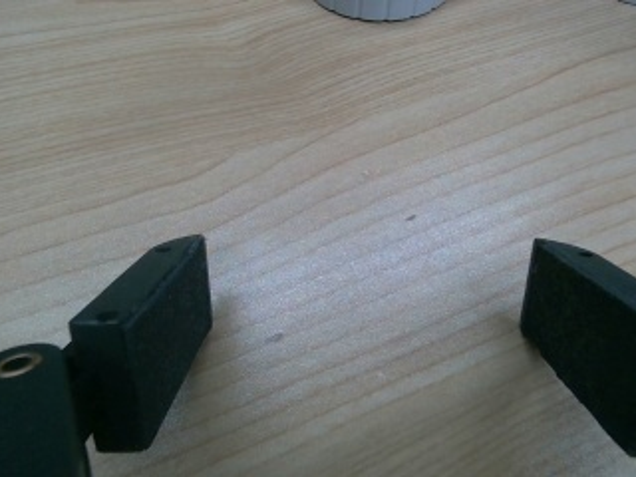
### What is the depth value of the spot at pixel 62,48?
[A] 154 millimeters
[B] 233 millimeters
A

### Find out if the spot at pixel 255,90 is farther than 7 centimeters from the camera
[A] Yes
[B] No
A

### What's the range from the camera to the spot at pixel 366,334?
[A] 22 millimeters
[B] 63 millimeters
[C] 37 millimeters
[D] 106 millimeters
D

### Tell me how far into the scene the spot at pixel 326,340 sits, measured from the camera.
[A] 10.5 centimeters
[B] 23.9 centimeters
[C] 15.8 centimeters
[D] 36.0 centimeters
A

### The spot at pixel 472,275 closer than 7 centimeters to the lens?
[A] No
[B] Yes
A

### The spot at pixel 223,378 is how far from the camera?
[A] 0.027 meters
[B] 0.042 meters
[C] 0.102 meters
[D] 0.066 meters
C

